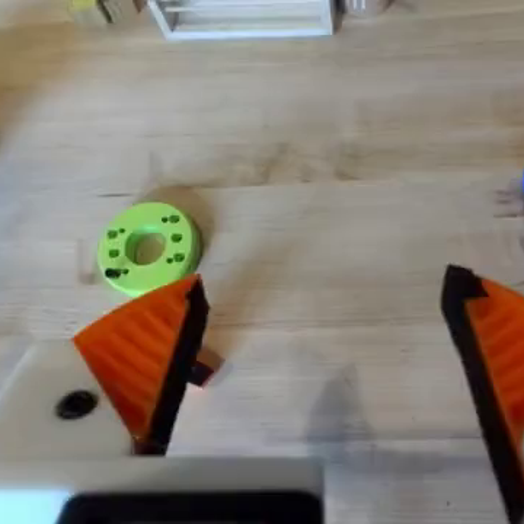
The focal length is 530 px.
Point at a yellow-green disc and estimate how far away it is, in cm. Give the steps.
Location: (153, 224)
Edges: (99, 271), (193, 224)
Apparent size = √((193 − 99)² + (271 − 224)²) = 105 px
Physical size ≈ 9.2 cm
Distance = focal length × physical size ÷ apparent size = 530 × 9.2 ÷ 105 = 46.4 cm
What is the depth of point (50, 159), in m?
0.552
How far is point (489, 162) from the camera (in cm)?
49.2
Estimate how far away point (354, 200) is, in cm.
49.4
